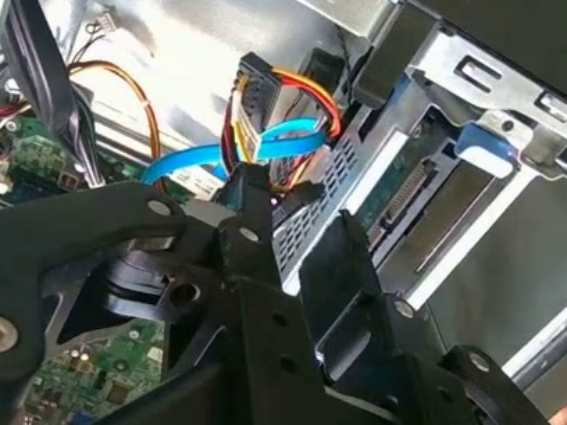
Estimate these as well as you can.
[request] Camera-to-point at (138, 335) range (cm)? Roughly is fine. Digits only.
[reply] 38
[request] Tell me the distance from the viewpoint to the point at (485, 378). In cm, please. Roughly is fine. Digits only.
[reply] 11
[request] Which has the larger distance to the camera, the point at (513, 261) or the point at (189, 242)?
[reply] point at (513, 261)
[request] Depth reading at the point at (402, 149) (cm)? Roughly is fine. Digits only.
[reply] 19
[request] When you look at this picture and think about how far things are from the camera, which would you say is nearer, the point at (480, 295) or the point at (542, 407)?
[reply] point at (542, 407)
